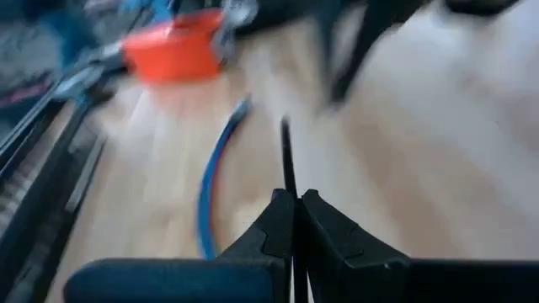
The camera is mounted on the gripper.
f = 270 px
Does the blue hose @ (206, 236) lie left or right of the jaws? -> For the blue hose @ (206, 236), it's left.
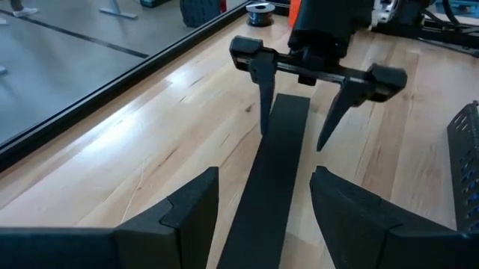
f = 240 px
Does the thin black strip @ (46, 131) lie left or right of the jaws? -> For the thin black strip @ (46, 131), it's left.
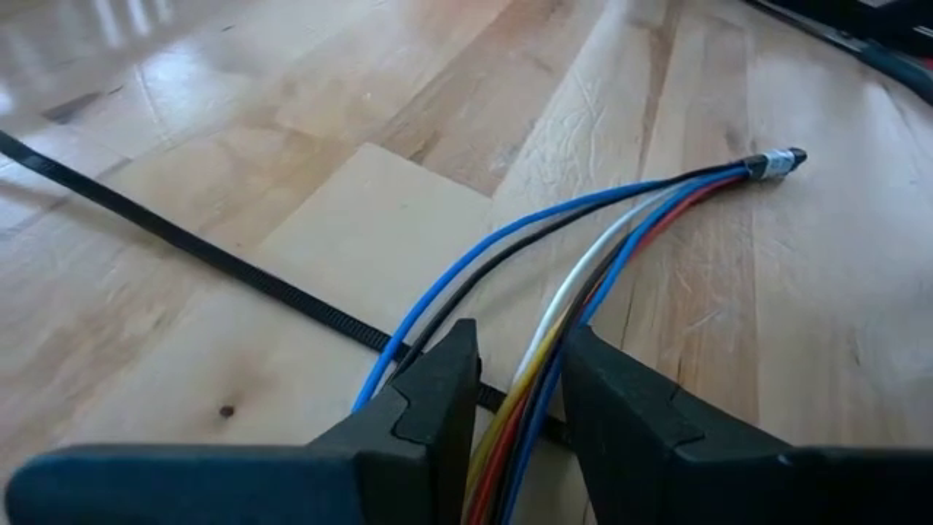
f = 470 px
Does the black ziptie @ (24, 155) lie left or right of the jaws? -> For the black ziptie @ (24, 155), it's left.
